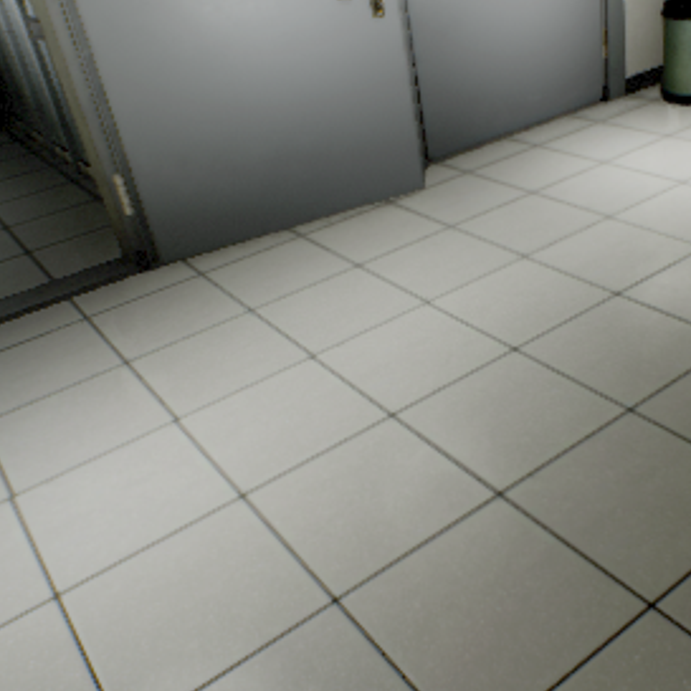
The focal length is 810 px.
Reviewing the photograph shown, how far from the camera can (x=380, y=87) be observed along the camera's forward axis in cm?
372

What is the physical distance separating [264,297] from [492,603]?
185 centimetres

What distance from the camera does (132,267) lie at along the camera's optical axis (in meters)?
3.79

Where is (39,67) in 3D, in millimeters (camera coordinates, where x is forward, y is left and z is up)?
(5001, 1753, 1636)

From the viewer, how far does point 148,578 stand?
2094 mm

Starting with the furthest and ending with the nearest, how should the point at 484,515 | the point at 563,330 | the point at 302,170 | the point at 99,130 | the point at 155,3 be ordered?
the point at 302,170 > the point at 99,130 > the point at 155,3 > the point at 563,330 > the point at 484,515

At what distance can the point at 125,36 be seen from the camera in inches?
129

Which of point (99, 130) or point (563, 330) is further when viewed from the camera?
point (99, 130)

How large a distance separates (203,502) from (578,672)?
1.13 meters

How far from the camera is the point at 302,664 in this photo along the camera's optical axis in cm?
177

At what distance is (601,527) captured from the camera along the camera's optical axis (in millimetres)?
1906

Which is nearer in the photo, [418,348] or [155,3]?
[418,348]

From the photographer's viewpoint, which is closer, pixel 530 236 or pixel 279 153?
pixel 530 236

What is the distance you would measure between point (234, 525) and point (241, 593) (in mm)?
248

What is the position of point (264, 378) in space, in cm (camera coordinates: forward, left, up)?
(280, 26, -11)

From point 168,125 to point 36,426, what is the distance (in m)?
1.38

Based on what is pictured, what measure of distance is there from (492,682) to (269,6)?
2814 millimetres

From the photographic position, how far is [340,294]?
324cm

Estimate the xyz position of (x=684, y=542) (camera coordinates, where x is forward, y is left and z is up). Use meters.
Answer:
(1.81, -0.80, -0.46)

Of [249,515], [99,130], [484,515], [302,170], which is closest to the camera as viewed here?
[484,515]

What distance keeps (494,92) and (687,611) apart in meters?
3.40

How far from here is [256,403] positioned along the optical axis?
2.68 m

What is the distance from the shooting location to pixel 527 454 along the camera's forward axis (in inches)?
86.3
